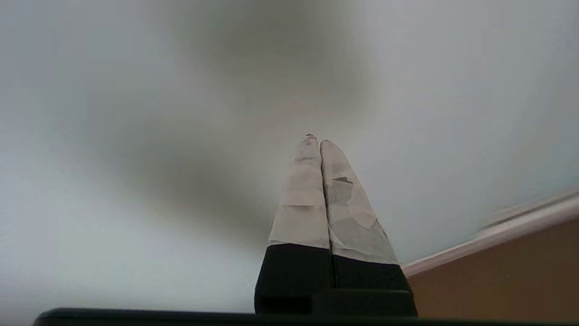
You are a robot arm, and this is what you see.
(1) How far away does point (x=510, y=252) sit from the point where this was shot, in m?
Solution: 0.822 m
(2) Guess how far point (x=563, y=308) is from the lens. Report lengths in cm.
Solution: 72.4 cm
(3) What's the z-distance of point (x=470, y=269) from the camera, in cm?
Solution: 81.6 cm
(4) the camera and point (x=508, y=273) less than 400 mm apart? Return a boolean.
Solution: False
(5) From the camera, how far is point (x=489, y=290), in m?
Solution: 0.782 m
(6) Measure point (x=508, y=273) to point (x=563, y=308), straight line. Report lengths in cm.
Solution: 12.2 cm
